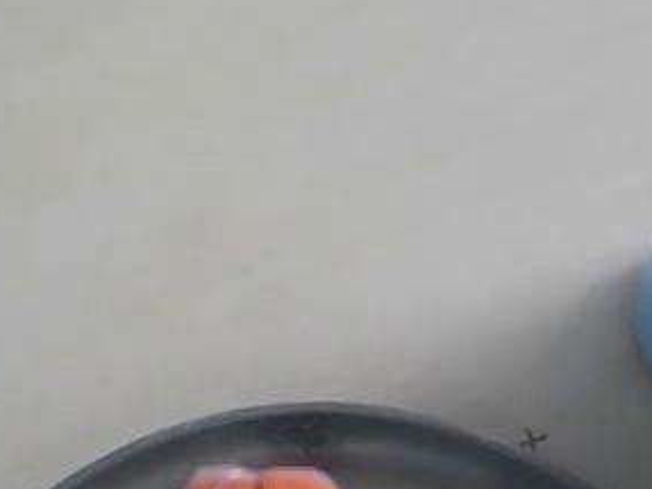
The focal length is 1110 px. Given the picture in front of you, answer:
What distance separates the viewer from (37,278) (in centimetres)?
38.2

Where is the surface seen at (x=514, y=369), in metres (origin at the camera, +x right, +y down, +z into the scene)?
(0.061, 0.041, 0.366)

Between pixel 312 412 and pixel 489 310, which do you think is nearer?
pixel 312 412

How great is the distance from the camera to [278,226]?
15.48 inches

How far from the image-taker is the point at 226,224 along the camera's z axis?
394mm

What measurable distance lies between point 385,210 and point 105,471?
0.443ft

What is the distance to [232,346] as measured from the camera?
37.0 centimetres

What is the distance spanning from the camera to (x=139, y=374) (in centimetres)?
36.4

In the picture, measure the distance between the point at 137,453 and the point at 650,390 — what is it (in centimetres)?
16.3

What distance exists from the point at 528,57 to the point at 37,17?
192 mm

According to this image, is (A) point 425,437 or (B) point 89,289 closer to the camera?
(A) point 425,437

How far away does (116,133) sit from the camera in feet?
1.36

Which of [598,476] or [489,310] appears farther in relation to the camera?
[489,310]

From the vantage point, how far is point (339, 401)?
14.19 inches

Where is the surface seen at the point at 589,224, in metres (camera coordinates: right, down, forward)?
(0.091, -0.007, 0.394)

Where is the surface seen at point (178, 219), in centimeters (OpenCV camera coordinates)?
(-5.2, -0.9, 39.4)

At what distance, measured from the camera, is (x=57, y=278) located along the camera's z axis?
0.38m

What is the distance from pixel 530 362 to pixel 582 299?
0.03 metres

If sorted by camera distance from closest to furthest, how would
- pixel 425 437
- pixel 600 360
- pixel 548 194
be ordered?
pixel 425 437 → pixel 600 360 → pixel 548 194

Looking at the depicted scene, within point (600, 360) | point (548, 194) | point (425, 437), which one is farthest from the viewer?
point (548, 194)

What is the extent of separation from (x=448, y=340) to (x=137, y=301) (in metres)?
0.11

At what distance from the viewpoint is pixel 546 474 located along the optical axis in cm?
33.5

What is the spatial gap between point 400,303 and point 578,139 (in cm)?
9.3
